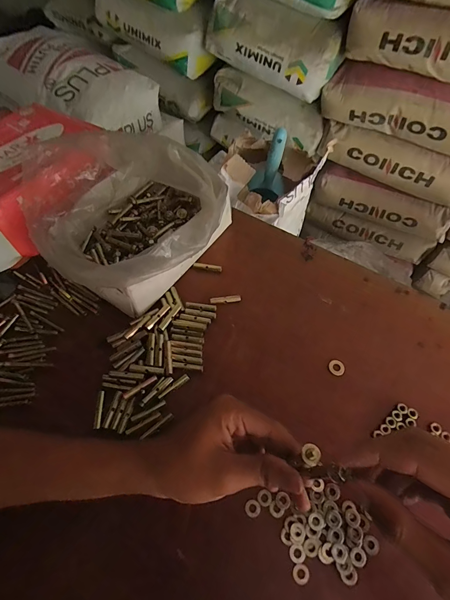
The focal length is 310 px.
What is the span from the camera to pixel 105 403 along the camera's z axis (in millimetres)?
315

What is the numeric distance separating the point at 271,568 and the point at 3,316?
365mm

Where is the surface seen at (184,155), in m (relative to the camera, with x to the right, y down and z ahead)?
(-0.039, -0.141, 0.307)

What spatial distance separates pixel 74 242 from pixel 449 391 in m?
0.456

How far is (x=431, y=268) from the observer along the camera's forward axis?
101.5 centimetres

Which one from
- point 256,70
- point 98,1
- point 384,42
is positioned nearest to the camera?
point 384,42

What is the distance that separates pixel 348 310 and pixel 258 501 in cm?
23.1

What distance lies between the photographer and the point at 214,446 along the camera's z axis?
242 mm

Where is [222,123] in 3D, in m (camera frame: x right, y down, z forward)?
(-0.007, -0.573, 1.023)

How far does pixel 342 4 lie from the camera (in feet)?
2.246

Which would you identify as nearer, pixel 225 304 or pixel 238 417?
pixel 238 417

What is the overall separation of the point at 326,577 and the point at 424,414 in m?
0.178

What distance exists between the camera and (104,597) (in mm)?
272

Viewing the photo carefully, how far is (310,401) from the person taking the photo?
33.0 cm

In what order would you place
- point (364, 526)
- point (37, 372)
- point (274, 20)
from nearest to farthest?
point (364, 526), point (37, 372), point (274, 20)

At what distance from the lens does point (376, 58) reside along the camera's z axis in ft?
2.275

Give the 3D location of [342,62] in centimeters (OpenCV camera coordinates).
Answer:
(28.4, -57.5, 76.2)

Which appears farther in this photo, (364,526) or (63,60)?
(63,60)

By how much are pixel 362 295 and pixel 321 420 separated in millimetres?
166

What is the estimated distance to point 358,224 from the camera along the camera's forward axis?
1018 mm

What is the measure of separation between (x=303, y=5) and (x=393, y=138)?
0.369 metres

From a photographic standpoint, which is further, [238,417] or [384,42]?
[384,42]

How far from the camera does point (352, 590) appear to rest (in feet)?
0.838
